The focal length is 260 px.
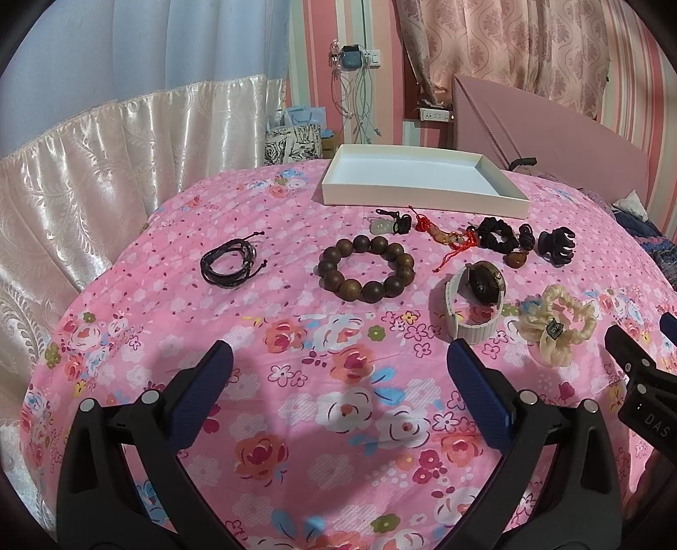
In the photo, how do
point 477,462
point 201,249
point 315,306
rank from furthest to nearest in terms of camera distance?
point 201,249, point 315,306, point 477,462

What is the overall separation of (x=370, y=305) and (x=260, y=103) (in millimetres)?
675

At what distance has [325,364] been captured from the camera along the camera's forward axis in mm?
182

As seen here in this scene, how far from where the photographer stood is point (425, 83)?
0.94 meters

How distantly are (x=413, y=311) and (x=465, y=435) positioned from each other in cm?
11.4

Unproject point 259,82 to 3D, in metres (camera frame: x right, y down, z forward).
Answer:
(-0.221, -0.521, 0.567)

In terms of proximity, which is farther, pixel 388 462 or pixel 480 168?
pixel 480 168

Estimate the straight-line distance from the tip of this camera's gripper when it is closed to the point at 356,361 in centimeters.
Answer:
6.2

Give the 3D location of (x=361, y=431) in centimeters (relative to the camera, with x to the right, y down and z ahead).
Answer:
(1.5, 10.1, 14.1)

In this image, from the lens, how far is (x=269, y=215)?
1.147 feet

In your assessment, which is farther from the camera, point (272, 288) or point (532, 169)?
point (532, 169)

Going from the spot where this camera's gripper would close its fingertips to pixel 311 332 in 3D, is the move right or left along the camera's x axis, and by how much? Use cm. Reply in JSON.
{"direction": "left", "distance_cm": 2.1}

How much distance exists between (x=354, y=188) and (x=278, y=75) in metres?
1.04

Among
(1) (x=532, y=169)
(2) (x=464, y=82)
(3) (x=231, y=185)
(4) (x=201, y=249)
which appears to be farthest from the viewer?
(1) (x=532, y=169)

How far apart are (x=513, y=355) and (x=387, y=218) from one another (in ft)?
0.78

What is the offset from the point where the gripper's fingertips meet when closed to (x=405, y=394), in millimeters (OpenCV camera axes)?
(46, 50, 28)

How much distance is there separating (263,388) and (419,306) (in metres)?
0.14

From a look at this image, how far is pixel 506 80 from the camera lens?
0.85 metres

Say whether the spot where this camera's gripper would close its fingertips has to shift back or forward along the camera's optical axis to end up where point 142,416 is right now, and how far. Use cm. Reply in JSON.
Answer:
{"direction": "back", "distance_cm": 8.0}

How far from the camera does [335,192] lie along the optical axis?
0.36 m

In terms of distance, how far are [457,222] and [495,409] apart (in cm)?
31.1

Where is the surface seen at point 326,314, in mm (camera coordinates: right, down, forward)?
(-10, 38, 220)

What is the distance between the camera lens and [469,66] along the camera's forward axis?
0.85m

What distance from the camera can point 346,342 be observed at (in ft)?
0.64

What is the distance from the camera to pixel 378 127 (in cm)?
112.4

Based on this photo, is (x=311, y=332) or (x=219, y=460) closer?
(x=219, y=460)

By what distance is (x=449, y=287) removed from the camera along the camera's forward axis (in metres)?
0.21
